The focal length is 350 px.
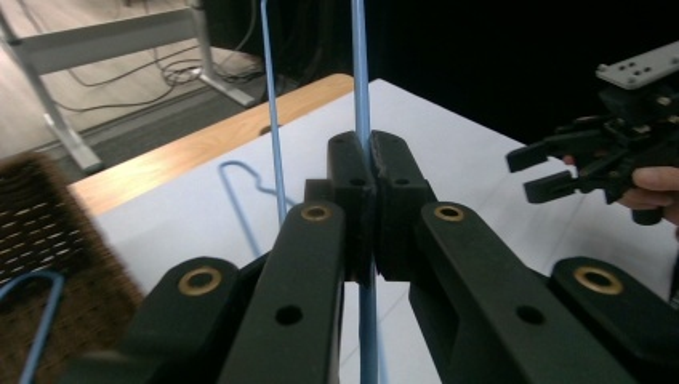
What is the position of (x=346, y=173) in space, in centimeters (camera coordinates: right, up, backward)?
(0.2, 0.5, -8.9)

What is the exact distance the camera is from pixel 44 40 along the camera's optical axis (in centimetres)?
128.5

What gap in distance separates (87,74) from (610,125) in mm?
2354

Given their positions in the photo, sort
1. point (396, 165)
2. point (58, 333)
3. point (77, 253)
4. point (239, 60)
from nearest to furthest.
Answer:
point (396, 165), point (58, 333), point (77, 253), point (239, 60)

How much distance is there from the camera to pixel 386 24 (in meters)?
1.415

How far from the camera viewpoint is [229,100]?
184.0 centimetres

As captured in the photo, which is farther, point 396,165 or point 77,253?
point 77,253

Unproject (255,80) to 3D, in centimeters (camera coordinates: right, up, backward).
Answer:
(-48.2, 63.9, -199.0)

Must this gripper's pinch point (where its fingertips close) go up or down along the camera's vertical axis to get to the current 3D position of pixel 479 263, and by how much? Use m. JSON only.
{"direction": "down", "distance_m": 0.017}

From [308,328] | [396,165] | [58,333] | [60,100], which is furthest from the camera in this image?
[60,100]

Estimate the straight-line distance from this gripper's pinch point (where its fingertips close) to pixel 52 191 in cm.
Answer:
29.9

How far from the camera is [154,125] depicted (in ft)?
5.314

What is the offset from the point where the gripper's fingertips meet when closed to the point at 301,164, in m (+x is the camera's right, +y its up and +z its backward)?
(-0.055, 0.033, -0.362)

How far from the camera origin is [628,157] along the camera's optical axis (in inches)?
11.48

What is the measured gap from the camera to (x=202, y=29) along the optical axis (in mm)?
1745

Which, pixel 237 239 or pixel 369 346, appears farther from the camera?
pixel 237 239

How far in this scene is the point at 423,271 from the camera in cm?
7.6

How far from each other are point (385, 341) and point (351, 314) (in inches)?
1.47

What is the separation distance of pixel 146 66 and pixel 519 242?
2282 millimetres

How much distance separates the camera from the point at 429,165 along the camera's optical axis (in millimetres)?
487

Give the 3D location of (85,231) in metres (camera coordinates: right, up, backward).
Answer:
(-0.166, -0.026, -0.225)

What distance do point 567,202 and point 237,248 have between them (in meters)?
0.416

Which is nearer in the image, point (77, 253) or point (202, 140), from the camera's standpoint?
point (77, 253)

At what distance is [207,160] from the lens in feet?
1.608

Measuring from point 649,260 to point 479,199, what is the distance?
19.2cm

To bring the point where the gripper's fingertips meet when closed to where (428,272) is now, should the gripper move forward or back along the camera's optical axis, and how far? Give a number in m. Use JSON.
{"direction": "back", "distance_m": 0.033}

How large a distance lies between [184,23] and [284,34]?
0.482m
